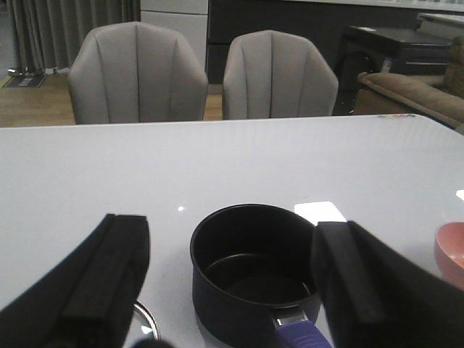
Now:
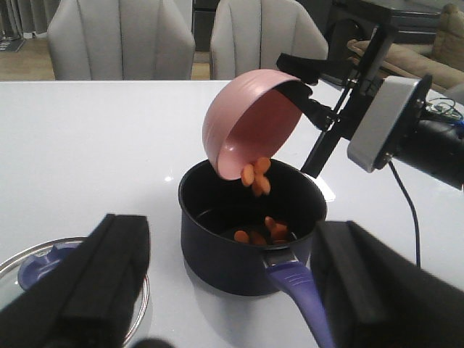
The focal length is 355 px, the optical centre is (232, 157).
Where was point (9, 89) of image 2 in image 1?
[31, 135]
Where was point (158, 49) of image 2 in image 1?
[173, 89]
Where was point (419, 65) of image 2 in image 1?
[431, 97]
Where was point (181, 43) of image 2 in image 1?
[195, 82]
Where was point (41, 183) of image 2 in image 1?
[60, 231]
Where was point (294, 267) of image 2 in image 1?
[304, 327]
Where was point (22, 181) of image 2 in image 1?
[41, 230]
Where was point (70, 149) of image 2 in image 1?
[88, 196]
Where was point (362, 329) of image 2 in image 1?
on the gripper
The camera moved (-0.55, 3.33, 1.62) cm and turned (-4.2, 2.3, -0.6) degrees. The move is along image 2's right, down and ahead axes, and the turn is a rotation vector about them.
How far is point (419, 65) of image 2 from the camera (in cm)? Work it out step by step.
In image 1: (431, 97)
Lens distortion: small
Corrected for the turn = (431, 97) rotated by (4.2, -2.3, 0.6) degrees = (416, 73)
Shift in y = 73 − 65 = 8 px, too small to triangulate
Depth by eye ≈ 155.5 cm
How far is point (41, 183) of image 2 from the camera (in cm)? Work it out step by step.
In image 1: (60, 231)
Lens distortion: small
Corrected for the turn = (60, 231) rotated by (4.2, -2.3, 0.6) degrees = (44, 204)
Shift in y = 204 − 183 = 21 px
Pixels from centre = 204 − 157 = 47 px
Depth = (focal length × move down − pixels from centre × move ahead) / shift = (355 × 3.33 − 47 × 1.62) / 21 = (1182.15 − 76.14) / 21 = 1106.01 / 21 = 52.7 cm
